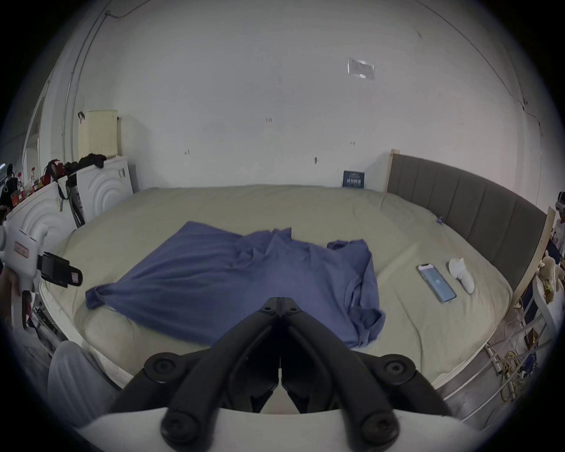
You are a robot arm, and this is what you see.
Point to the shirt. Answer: (244, 275)
